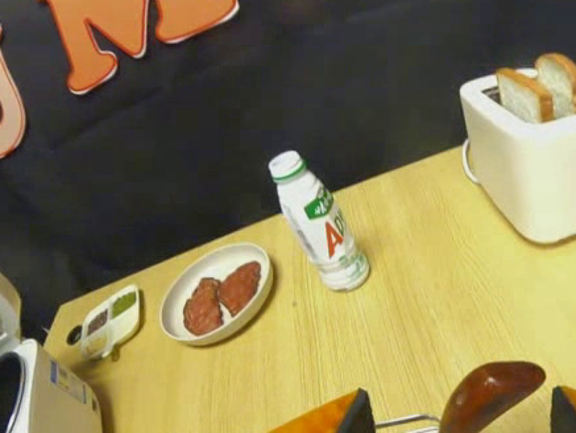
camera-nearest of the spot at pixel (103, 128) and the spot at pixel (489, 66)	The spot at pixel (489, 66).
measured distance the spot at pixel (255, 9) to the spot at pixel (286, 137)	0.268 meters.
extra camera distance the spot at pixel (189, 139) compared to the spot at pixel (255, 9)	0.139 meters.
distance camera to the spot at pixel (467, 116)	0.489 meters.
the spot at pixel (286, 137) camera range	0.769 meters.
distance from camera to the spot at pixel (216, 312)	0.588 meters.
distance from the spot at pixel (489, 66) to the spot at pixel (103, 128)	0.750 meters.
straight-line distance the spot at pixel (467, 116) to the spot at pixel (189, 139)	0.505 meters.
